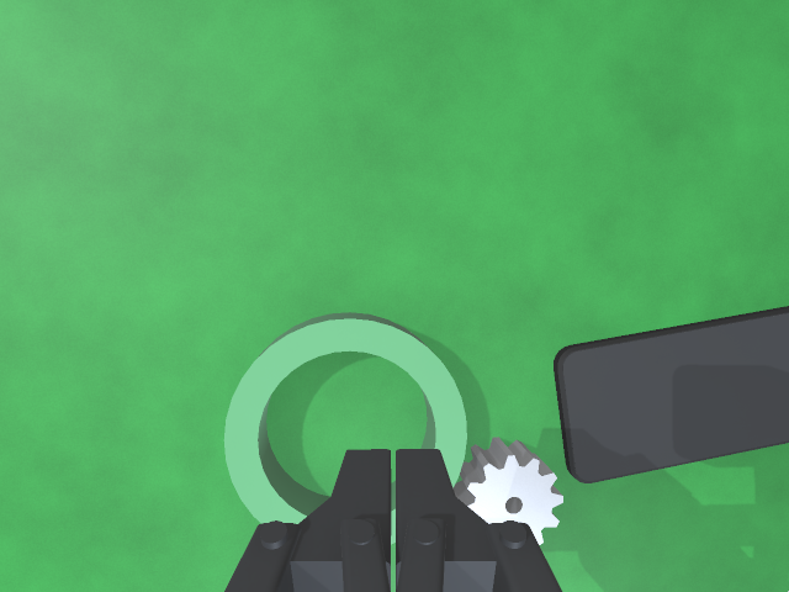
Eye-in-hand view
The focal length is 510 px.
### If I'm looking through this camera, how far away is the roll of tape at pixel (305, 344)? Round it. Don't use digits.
Twenty-one centimetres

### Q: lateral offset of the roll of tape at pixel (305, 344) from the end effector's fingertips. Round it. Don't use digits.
Left: four centimetres

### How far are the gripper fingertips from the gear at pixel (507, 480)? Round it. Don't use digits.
Thirteen centimetres

